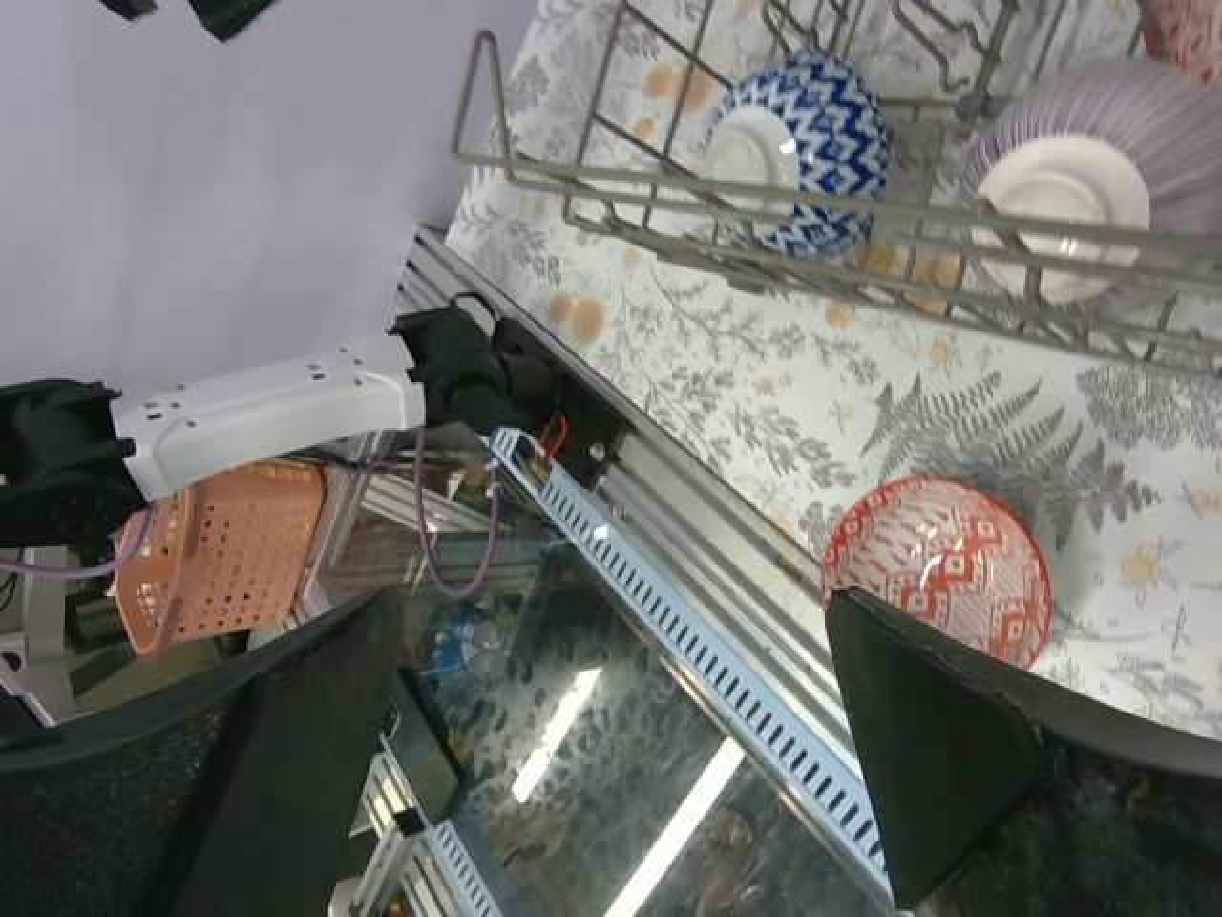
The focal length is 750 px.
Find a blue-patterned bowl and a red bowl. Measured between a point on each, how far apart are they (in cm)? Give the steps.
Blue-patterned bowl: at (799, 125), depth ≈ 38.0 cm
Red bowl: at (930, 545), depth ≈ 39.6 cm
Difference in the image plane ≈ 22.8 cm
Depth difference = 39.6 - 38.0 = 1.6 cm
Total distance = √(difference in the image plane² + depth difference²) = √(22.8² + 1.6²) = 22.9 cm
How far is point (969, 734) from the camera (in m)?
0.078
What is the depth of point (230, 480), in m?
0.853
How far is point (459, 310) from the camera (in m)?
0.583
